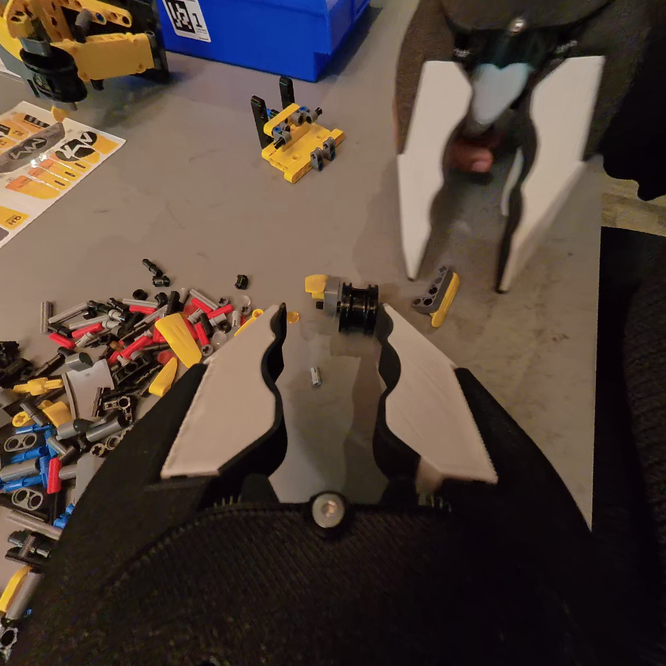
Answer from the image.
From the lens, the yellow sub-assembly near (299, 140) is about 23.5 centimeters away.
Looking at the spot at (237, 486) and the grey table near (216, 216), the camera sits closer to the spot at (237, 486).
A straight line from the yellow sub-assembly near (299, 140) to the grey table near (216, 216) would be 9.7 centimeters long.
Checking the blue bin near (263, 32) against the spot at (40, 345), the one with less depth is the spot at (40, 345).
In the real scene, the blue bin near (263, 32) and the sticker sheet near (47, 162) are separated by 22.0 centimeters, point to point.
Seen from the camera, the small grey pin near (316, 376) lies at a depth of 16.1 centimeters.
